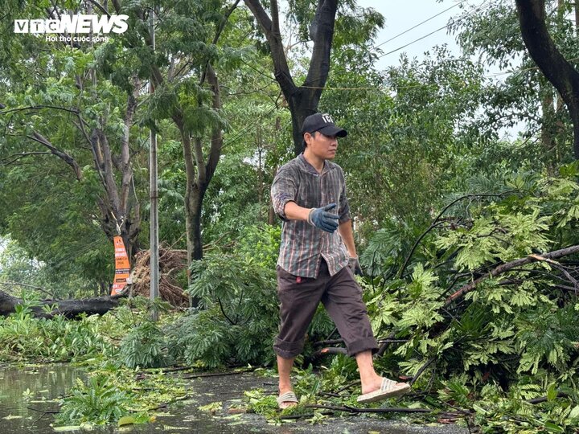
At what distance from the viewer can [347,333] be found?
5566 mm

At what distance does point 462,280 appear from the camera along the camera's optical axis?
7.07 m

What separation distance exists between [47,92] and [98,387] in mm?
17414

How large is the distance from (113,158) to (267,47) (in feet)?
44.8

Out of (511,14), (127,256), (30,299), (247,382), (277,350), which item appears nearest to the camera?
(277,350)

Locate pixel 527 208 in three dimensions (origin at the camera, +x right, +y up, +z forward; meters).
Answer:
(1.97, 0.07, 7.04)

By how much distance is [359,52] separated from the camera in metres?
19.2

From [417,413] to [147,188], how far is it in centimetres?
3238

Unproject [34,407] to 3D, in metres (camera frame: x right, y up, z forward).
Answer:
(-2.07, -1.54, 6.87)

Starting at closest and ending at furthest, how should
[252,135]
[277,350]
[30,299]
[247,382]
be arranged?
[277,350] → [247,382] → [30,299] → [252,135]

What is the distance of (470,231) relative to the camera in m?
6.51

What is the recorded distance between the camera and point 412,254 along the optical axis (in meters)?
7.56

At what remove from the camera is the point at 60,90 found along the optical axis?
22.7 m

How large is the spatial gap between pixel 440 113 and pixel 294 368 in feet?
35.7

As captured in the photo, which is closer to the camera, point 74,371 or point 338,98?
point 74,371

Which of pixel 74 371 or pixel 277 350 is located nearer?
pixel 277 350

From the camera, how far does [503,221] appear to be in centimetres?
654

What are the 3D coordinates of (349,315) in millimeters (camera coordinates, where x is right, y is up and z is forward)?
(397, -653, 5629)

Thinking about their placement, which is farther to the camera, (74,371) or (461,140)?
(461,140)

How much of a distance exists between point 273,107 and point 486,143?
16.5m

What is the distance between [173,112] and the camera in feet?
52.6

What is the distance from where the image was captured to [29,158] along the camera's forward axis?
3384cm

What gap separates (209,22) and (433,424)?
12.9m
